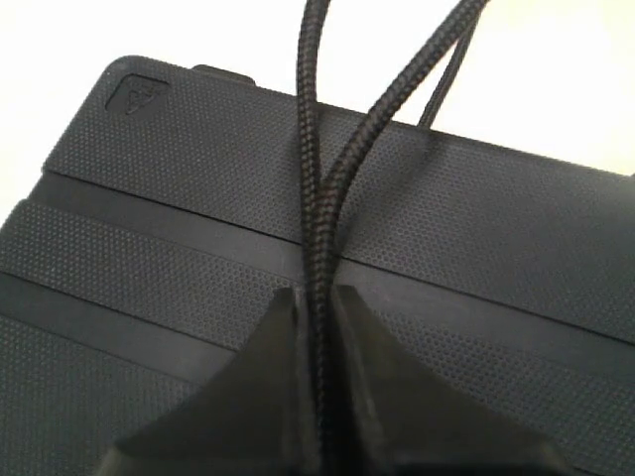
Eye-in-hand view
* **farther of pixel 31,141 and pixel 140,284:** Pixel 31,141.
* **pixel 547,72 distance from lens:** 245 mm.
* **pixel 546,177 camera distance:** 135 mm.
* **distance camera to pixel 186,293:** 126 mm.
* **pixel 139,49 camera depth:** 260 mm.
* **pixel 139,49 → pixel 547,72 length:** 209 mm.
